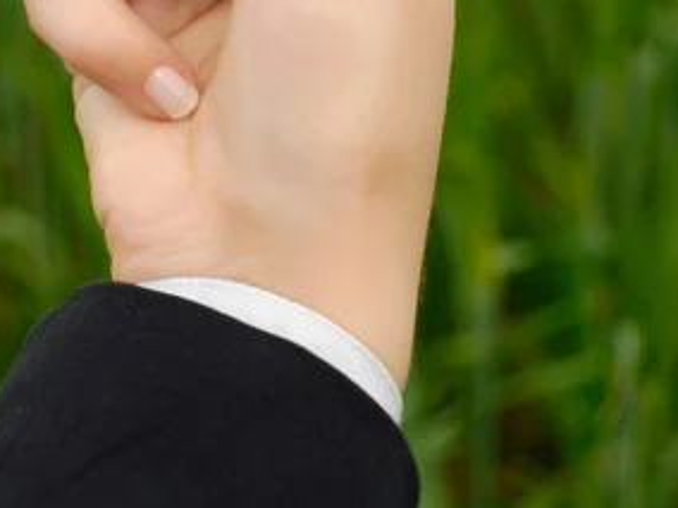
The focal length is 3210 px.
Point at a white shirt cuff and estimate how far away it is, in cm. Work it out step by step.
Pixel: (292, 330)
Opposite edges: (144, 282), (399, 392)
Size in pixels = √((399 - 144)² + (392 - 282)²) = 278 px
Physical size ≈ 4.5 cm
Distance = focal length · physical size / size in pixels = 3210 · 4.5 / 278 = 52.0 cm
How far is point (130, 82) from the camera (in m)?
0.577
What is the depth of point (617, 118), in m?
0.780
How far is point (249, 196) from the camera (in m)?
0.552
